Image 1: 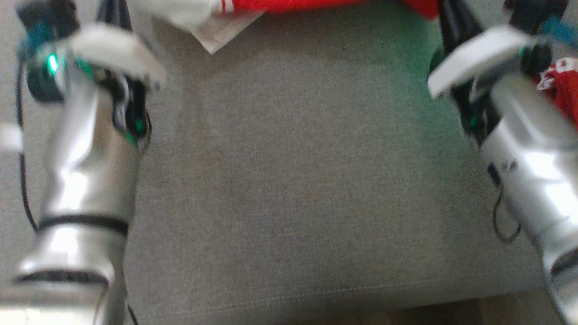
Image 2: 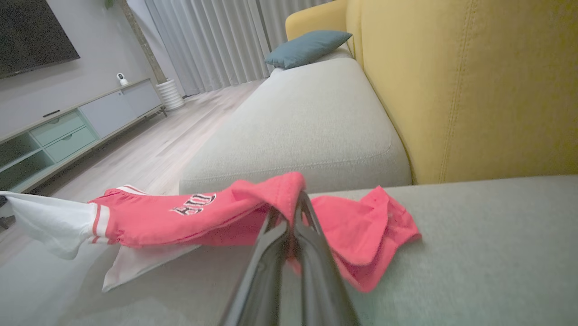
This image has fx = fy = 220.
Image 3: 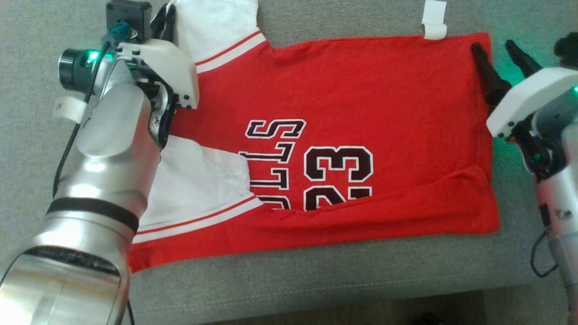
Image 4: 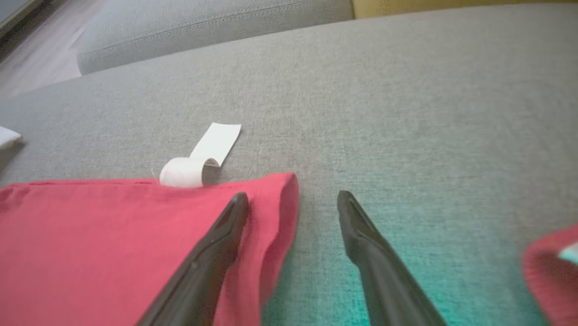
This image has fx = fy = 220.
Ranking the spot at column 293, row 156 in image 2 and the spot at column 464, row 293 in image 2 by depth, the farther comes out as the spot at column 293, row 156 in image 2.
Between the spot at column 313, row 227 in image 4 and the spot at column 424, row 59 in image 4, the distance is 0.152 metres.
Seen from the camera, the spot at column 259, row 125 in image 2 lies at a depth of 0.625 metres.
